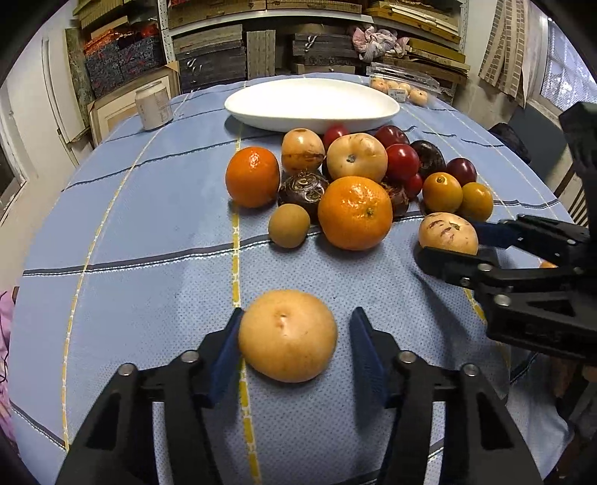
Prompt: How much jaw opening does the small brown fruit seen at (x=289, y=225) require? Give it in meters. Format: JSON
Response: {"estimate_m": 0.026}

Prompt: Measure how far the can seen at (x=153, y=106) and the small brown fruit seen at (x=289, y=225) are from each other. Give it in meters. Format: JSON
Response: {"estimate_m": 0.386}

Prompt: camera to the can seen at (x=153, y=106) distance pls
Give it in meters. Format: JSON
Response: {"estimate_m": 0.287}

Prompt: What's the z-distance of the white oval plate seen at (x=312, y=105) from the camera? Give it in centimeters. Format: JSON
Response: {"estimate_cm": 32.4}

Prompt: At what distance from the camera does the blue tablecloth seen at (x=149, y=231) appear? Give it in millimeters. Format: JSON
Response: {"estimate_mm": 168}

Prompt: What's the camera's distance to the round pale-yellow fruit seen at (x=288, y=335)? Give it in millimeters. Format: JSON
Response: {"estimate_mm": 89}

